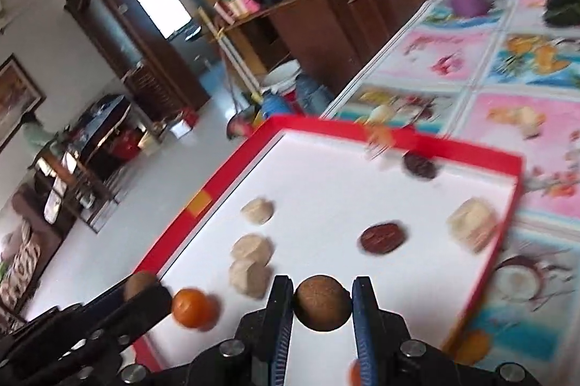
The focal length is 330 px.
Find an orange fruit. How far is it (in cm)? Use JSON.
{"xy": [193, 310], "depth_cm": 21.9}
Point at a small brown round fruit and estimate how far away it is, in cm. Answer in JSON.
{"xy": [321, 302], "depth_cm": 11.1}
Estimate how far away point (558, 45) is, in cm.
27.4
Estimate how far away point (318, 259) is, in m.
0.231
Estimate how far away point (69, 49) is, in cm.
327.2
